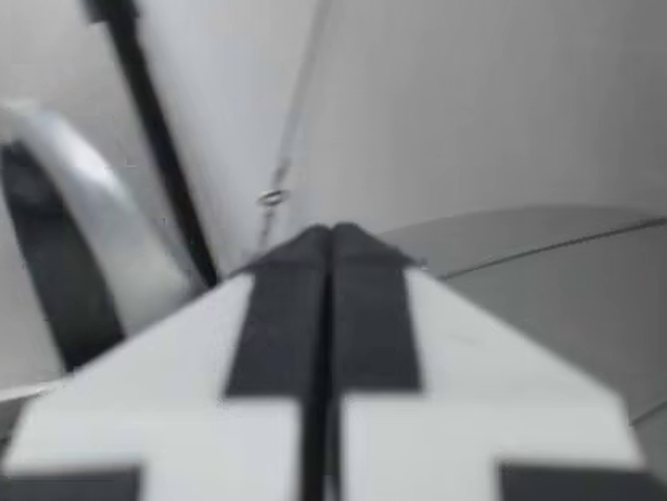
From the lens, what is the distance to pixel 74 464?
65 millimetres

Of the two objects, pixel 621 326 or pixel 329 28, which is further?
pixel 329 28

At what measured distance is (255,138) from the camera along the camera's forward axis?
25.91 inches

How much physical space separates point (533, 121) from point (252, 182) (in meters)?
0.31

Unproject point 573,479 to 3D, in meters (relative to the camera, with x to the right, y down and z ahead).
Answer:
(0.015, 0.014, 0.064)

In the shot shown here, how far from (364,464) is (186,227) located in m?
0.79

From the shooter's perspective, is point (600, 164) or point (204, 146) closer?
point (600, 164)

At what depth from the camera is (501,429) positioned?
68 mm

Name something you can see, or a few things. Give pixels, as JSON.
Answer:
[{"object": "curved handle", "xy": [63, 228]}]

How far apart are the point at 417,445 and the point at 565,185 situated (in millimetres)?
360

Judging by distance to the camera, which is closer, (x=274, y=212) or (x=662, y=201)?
(x=662, y=201)

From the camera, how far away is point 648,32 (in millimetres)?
342

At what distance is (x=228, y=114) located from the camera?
26.68 inches

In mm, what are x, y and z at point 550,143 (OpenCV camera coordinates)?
(87, -43, 410)

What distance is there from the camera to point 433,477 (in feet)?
0.21

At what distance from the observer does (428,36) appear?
17.65 inches

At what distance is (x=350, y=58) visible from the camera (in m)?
0.51

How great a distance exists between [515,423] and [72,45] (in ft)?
2.48
